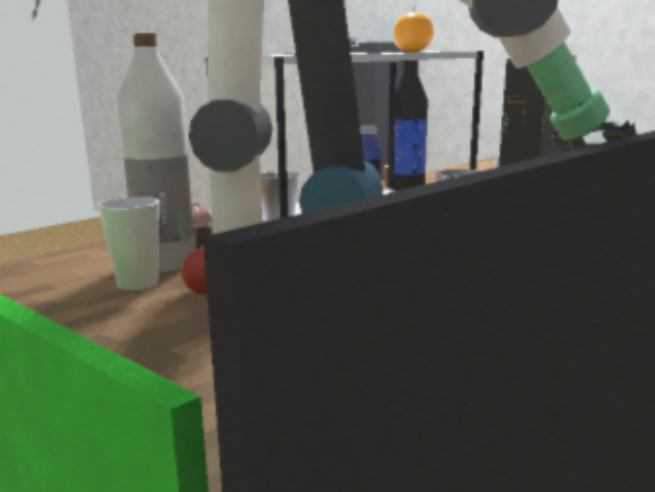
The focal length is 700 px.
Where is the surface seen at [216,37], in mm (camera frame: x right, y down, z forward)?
(-134, -248, 870)

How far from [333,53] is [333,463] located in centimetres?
34.8

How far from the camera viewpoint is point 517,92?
39.41 inches

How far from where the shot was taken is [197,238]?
1.047 metres

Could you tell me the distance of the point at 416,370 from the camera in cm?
42.0

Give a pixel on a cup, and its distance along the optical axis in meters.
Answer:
(133, 240), 0.880 meters

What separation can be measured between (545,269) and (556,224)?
33 mm

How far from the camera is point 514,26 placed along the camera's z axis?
775mm

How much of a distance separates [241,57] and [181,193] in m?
0.209

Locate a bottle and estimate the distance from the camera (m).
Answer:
(158, 148), 0.941 m

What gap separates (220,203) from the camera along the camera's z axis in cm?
92.1

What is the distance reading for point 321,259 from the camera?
1.120ft

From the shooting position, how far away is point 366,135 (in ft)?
4.309

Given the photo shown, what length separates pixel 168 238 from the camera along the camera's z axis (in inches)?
38.31

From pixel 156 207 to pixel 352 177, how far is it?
382 mm

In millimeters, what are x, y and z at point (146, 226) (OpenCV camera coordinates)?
(-228, -24, 885)
